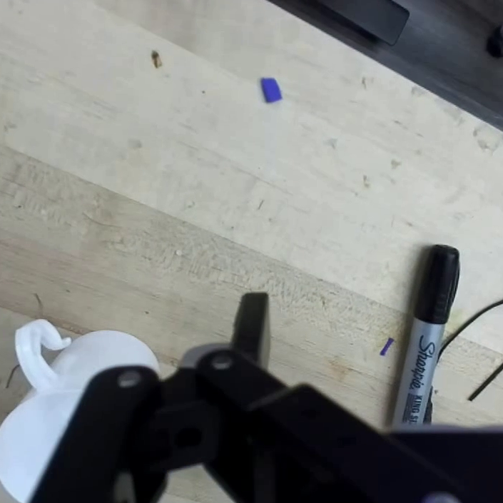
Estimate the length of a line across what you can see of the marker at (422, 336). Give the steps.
Real span ≈ 2.3 cm
Opposite edges: (407, 333), (441, 341)
Span in pixels = sqrt((441 - 407)^2 + (341 - 333)^2) = 35 px
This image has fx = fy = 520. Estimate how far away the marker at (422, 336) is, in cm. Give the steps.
Distance = focal length * real span / span in pixels = 520 * 2.3 / 35 = 34.2 cm
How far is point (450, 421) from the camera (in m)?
0.392
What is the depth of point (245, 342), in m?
0.125
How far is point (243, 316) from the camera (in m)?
0.138
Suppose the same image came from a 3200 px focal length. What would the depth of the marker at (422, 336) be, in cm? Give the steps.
Distance = focal length * real span / span in pixels = 3200 * 2.3 / 35 = 210.3 cm
